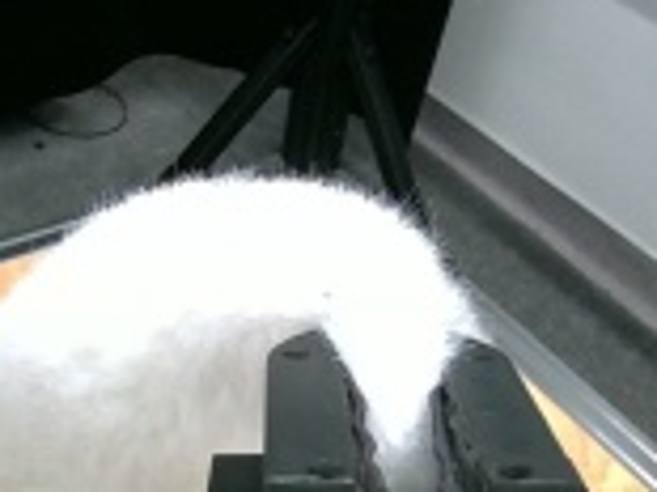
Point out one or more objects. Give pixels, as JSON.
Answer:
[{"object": "hat", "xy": [150, 324]}]

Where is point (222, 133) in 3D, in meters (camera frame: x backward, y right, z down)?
(-1.536, -0.174, -0.180)

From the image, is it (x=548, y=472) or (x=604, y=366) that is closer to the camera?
(x=548, y=472)

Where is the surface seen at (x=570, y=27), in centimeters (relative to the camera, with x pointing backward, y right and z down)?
(-155.9, 39.3, -35.1)

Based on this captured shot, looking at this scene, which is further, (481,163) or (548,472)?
(481,163)

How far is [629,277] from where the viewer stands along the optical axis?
61.99 inches

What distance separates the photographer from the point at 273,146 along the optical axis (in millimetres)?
1859

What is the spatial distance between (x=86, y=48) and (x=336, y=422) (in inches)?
66.37

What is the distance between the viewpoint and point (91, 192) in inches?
64.19

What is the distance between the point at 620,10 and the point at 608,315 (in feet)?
1.57

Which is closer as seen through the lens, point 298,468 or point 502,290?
point 298,468

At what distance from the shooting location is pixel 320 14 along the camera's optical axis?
149.7 centimetres

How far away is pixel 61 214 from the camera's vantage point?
1576 mm

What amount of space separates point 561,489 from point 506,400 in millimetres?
17

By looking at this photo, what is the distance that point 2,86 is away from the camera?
1611 millimetres

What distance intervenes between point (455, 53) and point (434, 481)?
173.8cm

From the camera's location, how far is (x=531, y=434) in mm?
85

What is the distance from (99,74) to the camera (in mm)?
1728
